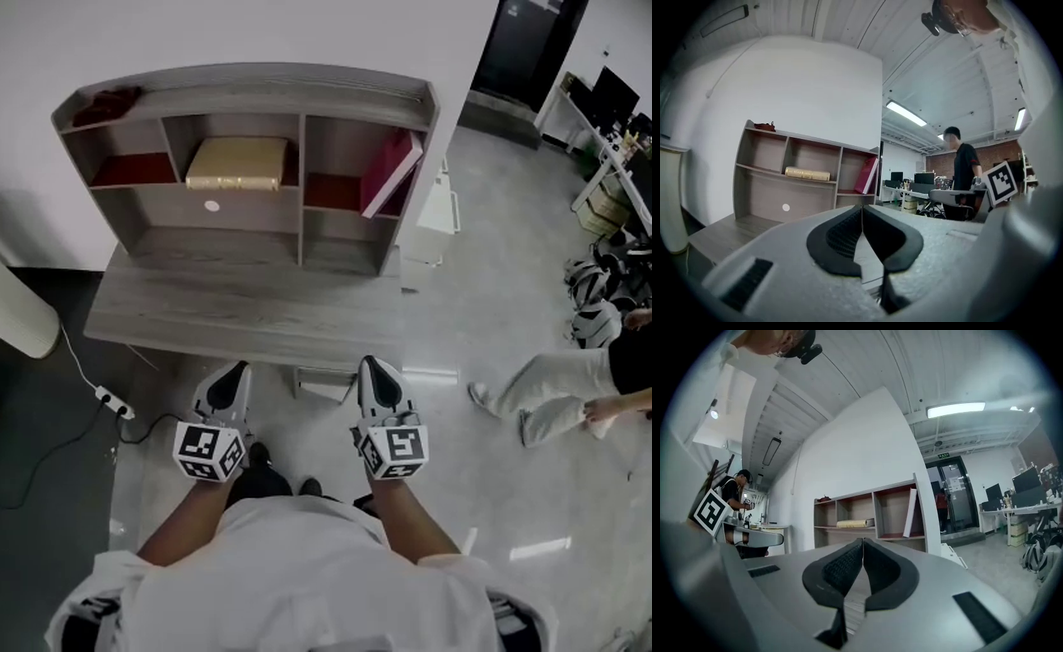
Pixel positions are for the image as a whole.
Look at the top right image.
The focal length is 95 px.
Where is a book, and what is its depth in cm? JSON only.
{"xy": [866, 175], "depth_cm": 60.2}
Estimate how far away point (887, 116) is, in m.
2.629
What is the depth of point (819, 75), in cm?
66.5
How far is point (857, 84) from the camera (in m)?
0.817
